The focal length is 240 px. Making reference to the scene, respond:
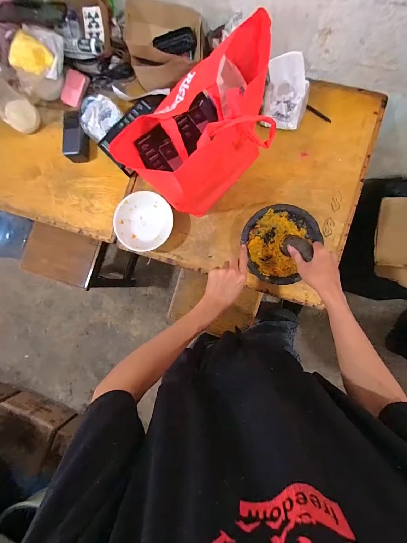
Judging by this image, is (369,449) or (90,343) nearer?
(369,449)

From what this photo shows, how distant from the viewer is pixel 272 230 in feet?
2.092

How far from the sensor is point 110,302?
4.600ft

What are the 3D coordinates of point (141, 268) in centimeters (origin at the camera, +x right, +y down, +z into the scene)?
(-35.2, -1.5, 138.8)

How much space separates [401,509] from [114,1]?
182.0 cm

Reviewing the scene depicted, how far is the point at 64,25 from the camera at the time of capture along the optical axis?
2.058ft

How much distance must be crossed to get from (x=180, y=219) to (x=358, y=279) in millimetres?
1009

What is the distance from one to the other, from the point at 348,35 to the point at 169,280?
1.079m

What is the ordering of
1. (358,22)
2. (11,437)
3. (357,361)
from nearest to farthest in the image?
(357,361), (358,22), (11,437)

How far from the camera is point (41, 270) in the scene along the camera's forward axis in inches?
37.23

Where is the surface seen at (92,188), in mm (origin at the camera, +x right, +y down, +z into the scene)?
(-317, -237, 698)

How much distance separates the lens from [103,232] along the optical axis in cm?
69.8

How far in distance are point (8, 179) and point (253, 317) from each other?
2.955 feet

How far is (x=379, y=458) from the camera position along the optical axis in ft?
3.186

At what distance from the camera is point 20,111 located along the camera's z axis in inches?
26.99

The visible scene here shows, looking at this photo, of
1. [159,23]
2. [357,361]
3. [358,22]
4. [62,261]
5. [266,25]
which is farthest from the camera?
[62,261]

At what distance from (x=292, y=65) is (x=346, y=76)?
181mm

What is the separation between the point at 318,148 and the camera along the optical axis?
644 mm

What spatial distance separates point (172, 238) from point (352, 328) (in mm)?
455

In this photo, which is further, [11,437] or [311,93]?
[11,437]

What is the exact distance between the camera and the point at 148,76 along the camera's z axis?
2.118ft

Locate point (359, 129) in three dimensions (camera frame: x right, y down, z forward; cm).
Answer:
(39.9, -36.3, 62.6)

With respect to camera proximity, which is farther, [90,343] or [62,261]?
[90,343]
